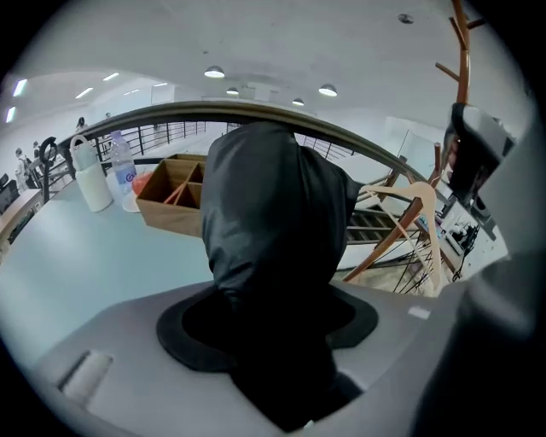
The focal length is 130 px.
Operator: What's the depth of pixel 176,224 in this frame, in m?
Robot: It's 0.225 meters away.
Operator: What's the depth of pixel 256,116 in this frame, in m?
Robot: It's 0.387 meters away.
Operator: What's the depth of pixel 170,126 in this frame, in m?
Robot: It's 3.159 meters away.
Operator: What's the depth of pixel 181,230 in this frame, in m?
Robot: It's 0.234 meters away.
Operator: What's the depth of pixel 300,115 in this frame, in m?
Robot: It's 0.401 meters away.
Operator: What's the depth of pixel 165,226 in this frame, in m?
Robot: It's 0.230 meters away.
